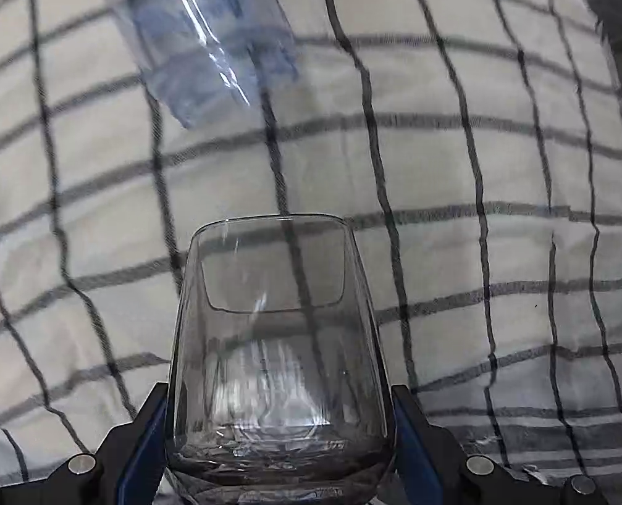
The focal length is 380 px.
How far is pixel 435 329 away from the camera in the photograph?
0.212 metres

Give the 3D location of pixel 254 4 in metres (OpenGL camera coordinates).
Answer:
(-0.027, 0.136, -0.173)

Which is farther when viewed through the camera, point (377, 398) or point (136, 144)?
point (136, 144)

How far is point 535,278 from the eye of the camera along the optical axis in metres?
0.221

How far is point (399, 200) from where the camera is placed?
19.9 cm

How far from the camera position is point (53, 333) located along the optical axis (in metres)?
0.175

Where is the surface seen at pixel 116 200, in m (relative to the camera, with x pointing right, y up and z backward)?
(-0.098, 0.028, -0.174)

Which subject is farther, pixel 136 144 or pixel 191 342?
pixel 136 144

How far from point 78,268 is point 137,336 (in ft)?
0.162

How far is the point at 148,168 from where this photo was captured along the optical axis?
0.175 meters

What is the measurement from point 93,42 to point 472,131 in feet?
0.718

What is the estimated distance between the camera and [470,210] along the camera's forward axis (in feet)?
0.677

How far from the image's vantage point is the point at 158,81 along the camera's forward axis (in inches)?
6.70

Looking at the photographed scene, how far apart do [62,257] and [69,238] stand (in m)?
0.011

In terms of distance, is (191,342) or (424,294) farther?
(424,294)

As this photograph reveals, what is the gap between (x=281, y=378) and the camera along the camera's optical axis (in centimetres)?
9.5

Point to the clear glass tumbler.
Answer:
(278, 369)

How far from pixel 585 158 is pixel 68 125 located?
33.0 cm
